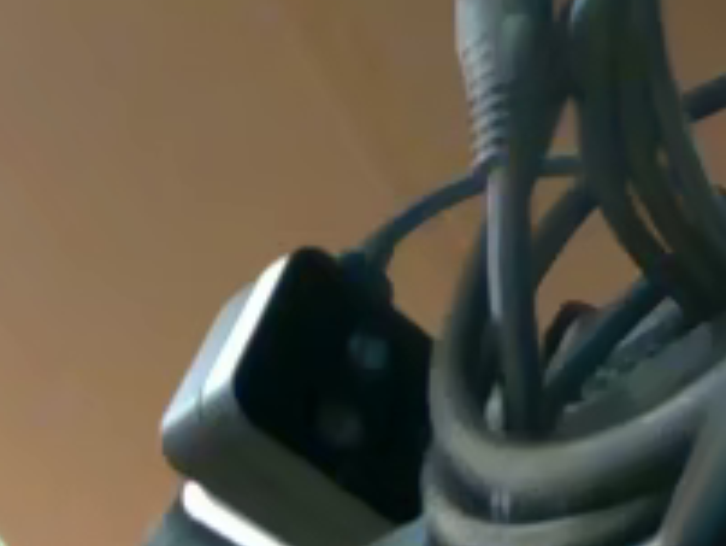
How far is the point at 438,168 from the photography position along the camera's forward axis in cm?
97.9

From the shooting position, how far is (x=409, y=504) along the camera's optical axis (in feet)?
0.721

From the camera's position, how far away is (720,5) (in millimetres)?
1021

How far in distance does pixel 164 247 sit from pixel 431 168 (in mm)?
217

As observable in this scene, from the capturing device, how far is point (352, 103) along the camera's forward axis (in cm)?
96.2

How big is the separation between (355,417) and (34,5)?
0.763 meters

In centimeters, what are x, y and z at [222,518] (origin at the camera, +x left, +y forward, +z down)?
(3.0, 28.4, 5.6)

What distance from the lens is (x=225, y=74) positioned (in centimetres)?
94.1

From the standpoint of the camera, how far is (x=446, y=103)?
97.5 centimetres

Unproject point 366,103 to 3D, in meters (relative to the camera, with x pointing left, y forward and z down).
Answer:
(-0.006, 0.963, -0.137)

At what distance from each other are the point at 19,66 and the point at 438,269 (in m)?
0.350

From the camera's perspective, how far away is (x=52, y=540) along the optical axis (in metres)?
0.954

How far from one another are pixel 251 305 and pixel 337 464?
33 mm

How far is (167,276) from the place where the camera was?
94.9 cm

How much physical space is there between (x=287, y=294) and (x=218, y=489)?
0.119ft

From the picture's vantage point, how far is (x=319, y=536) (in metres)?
0.223

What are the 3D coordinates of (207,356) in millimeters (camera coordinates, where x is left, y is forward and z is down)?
(26, 220, 14)

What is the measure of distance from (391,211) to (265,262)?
0.107 m
